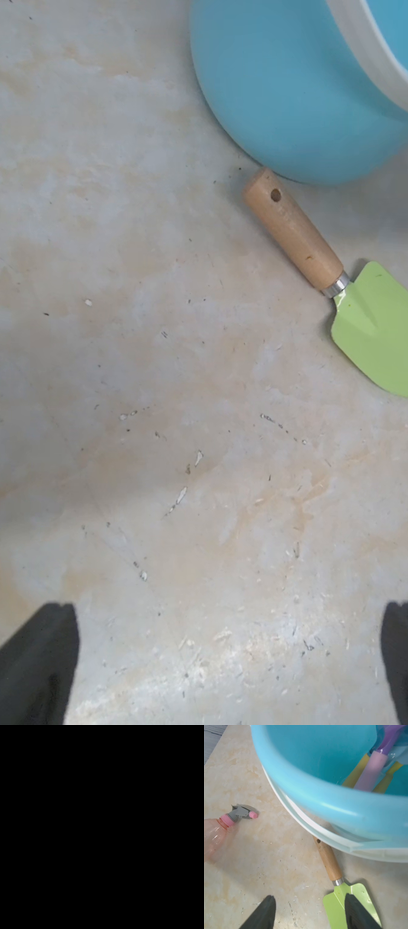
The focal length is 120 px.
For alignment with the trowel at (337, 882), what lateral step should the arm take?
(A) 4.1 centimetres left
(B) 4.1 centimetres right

B

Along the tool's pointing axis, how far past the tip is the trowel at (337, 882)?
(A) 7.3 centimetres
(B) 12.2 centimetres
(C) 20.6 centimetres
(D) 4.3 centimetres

A

